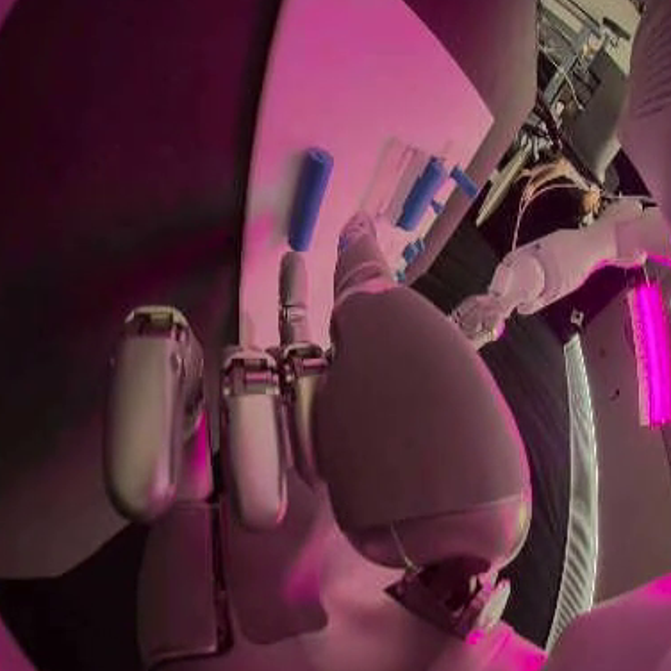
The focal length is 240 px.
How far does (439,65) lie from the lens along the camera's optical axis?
0.12m

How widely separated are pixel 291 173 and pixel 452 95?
0.17 m

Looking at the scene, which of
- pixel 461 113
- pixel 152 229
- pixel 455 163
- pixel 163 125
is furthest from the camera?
pixel 455 163

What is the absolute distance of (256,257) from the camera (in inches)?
5.33

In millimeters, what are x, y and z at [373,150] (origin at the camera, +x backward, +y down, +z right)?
(-144, -100, 26)

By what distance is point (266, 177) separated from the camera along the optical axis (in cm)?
10.2

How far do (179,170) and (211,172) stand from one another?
0.048 feet

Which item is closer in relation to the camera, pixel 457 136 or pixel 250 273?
pixel 250 273

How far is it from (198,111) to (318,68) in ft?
0.17

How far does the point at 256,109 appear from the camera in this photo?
79 millimetres

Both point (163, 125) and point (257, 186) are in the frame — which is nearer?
point (163, 125)

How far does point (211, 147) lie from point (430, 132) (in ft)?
0.62

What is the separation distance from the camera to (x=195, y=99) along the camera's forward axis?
6.0 cm

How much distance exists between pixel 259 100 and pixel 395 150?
120 millimetres

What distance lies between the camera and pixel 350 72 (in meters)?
0.09

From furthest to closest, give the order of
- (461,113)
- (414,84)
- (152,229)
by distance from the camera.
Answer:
(461,113) > (414,84) > (152,229)

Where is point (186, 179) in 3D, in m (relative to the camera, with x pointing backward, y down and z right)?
(-0.079, -0.050, -0.061)

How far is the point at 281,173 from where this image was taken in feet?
0.35

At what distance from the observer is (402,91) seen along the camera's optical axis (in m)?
0.12

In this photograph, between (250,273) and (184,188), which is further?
(250,273)

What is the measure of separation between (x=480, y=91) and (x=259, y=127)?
0.27m

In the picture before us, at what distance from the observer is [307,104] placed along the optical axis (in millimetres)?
88

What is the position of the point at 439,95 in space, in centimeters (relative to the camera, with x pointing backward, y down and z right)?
(-14.6, -15.5, 8.4)
